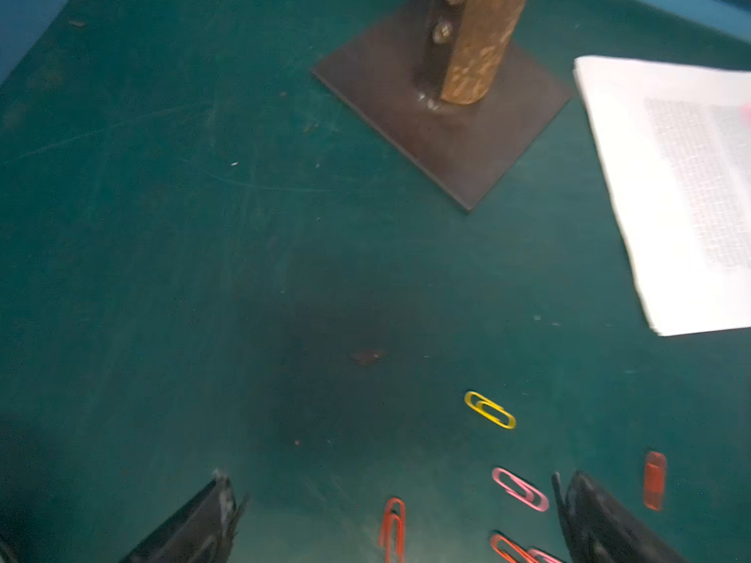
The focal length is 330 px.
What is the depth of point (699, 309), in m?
0.218
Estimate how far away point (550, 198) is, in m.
0.226
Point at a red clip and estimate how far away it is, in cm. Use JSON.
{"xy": [654, 471], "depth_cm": 18.2}
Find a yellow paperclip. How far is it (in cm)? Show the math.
Pixel: (476, 407)
Edge pixels: (465, 395), (515, 425)
Size in the image = sqrt((515 - 465)^2 + (425 - 395)^2) = 58 px
True size: about 3.1 cm
Distance from the camera = focal length * true size / size in the image = 330 * 3.1 / 58 = 17.6 cm
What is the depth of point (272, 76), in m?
0.219
